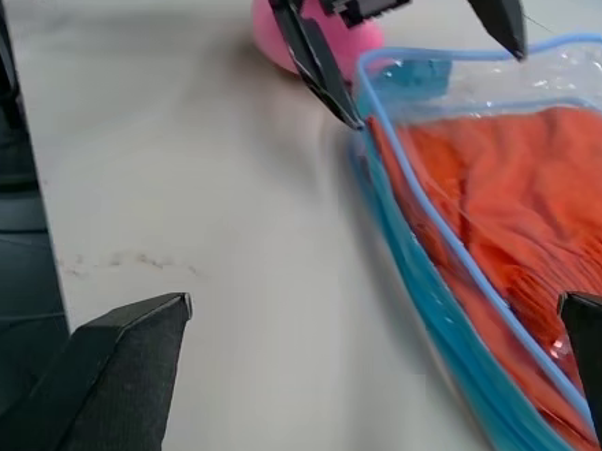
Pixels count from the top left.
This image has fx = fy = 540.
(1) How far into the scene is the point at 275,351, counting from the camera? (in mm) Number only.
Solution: 198
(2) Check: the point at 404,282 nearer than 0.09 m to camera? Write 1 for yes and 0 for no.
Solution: 0
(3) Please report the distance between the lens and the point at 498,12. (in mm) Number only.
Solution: 247
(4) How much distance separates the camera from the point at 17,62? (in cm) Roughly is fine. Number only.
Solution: 34
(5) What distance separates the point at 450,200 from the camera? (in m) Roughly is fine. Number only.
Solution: 0.24
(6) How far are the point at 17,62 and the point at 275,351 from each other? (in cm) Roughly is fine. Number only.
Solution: 26
